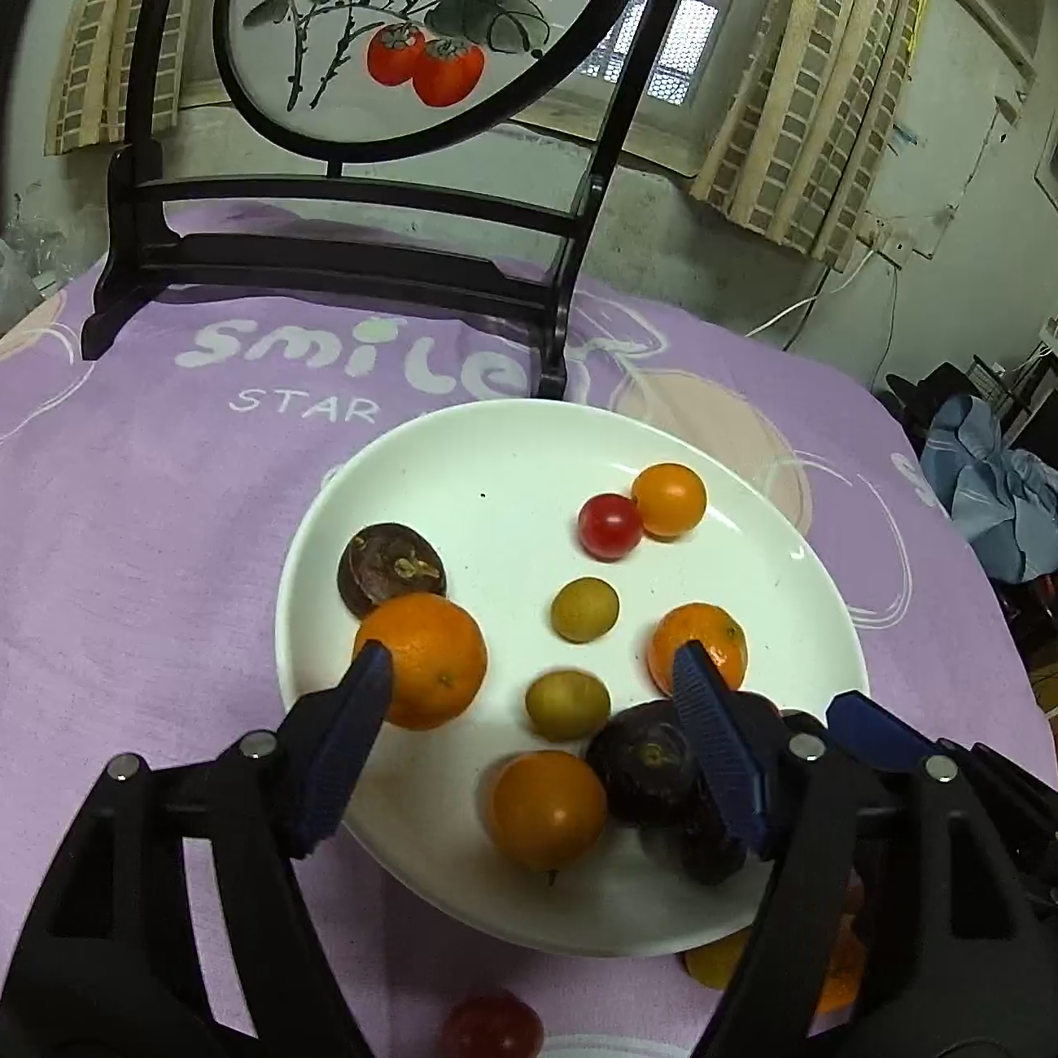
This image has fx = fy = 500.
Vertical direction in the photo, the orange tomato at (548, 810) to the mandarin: up.
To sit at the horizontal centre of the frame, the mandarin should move left.
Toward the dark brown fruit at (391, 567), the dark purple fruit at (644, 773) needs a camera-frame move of 87mm left, 66mm up and 28mm forward.
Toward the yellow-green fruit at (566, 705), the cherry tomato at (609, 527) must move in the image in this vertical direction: down.
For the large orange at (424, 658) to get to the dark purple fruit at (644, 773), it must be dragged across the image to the right.
